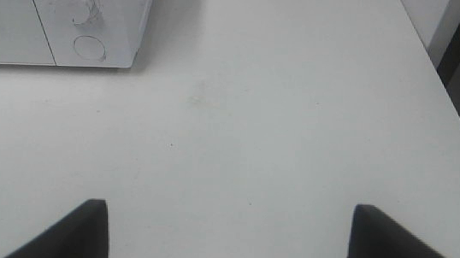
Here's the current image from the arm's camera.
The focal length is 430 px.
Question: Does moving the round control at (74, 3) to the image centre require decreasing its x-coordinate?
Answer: No

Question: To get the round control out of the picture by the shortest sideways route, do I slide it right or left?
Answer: Left

